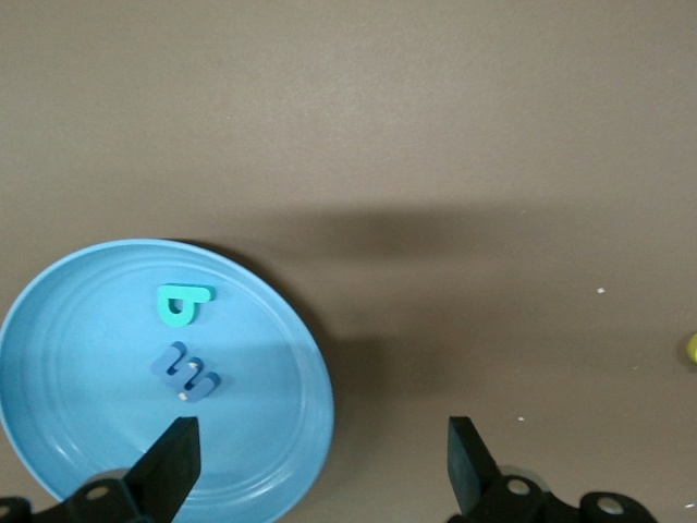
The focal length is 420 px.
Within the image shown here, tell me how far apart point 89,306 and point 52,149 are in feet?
0.298

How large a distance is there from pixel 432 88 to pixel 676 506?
30.5cm

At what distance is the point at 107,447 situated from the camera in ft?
0.884

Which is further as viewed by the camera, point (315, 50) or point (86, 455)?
point (86, 455)

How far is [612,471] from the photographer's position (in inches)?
10.61

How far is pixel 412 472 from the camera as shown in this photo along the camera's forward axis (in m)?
0.276

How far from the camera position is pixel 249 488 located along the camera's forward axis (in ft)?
0.881

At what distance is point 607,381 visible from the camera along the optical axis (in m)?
0.255

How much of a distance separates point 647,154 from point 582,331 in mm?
104

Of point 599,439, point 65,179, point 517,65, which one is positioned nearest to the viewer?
point 517,65

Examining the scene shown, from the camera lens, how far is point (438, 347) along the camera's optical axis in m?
0.254

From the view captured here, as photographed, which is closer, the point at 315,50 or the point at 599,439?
the point at 315,50

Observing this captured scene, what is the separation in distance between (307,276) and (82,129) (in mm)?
149

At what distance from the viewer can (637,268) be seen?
238 mm

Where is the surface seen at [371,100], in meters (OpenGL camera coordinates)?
(0.011, 0.087, -0.222)

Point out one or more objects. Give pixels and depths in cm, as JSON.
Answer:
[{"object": "blue plate", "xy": [76, 361], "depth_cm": 25.4}]

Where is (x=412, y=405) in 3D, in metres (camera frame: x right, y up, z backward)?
(0.038, -0.087, -0.264)

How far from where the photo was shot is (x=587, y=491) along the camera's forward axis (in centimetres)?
27.4
